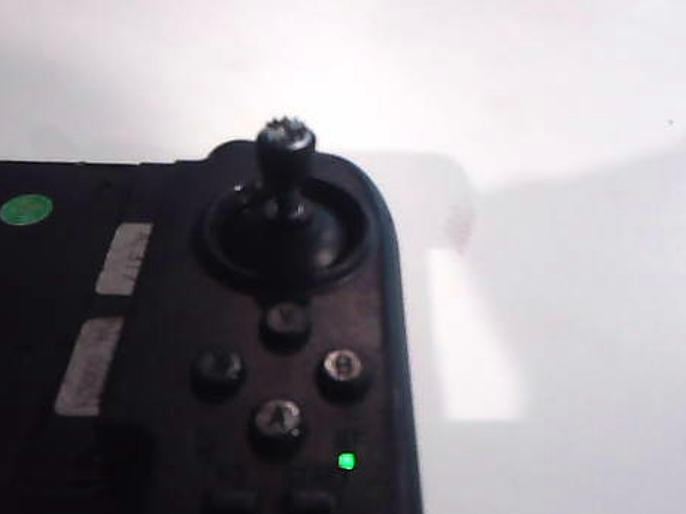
Input: Which is nearer to the camera, would you say: the surface at 600,274 or the surface at 97,227?
Output: Pretty sure it's the surface at 97,227.
Input: distance camera the surface at 431,315
In cm, please.
Output: The camera is 15.9 cm from the surface at 431,315.
Input: Work out how much farther the surface at 381,79 lies from the camera than the surface at 464,458 does. In cm, please.
Output: 7.2 cm.
Input: Could you estimate how far the surface at 3,408 is from the camera, in cm?
Output: Approximately 10.2 cm.
Input: From this vantage point, how far off is the surface at 439,432, in cm?
Output: The surface at 439,432 sits about 14.1 cm away.
Input: What's the spatial distance between the surface at 97,227 and the surface at 431,315, in cm?
Output: That's roughly 7.6 cm.
Input: How far is the surface at 464,458 away from the surface at 3,408, in cm?
Output: My estimate is 8.6 cm.
